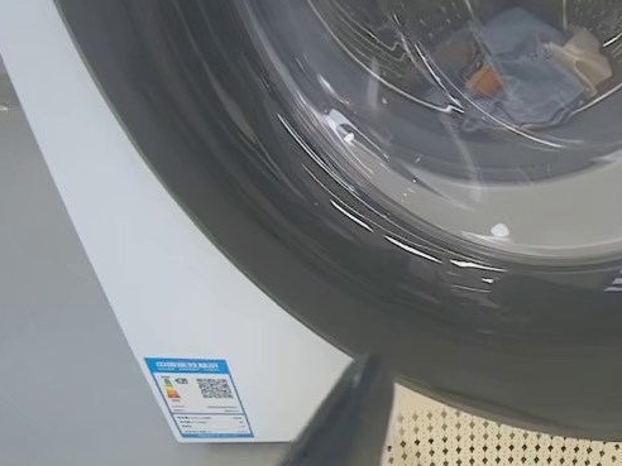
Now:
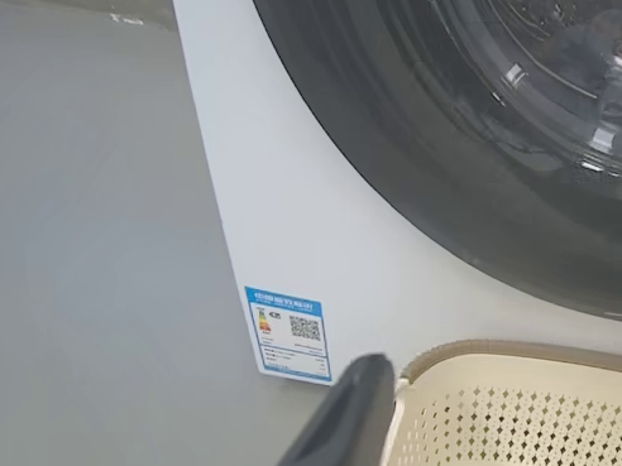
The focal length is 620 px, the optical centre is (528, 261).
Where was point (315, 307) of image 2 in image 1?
[220, 365]
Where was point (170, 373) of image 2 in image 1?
[84, 461]
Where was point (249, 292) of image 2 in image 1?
[149, 362]
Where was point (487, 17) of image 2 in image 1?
[335, 55]
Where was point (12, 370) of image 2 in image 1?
out of view
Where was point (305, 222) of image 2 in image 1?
[194, 283]
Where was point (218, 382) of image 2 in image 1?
[137, 460]
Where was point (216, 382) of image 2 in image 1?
[135, 461]
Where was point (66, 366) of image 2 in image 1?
out of view
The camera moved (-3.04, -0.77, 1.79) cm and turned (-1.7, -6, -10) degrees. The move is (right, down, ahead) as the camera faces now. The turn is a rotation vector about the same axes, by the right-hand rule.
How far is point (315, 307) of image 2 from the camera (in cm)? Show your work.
Match in image 1: (220, 365)
Lens distortion: small
Without the rotation = (220, 365) rotated by (1.7, 6, 10) degrees = (287, 295)
Shift in x = 287 − 315 = -28 px
Pixels from centre = 287 − 528 = -241 px
Depth = (focal length × move right − pixels from centre × move ahead) / shift = (620 × (-3.04) − (-241) × 1.79) / (-28) = (-1884.8 − (-431.39)) / (-28) = -1453.41 / (-28) = 51.9 cm
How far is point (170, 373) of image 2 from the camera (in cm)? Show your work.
Match in image 1: (84, 461)
Lens distortion: too large to triangulate
Depth ≈ 59.3 cm
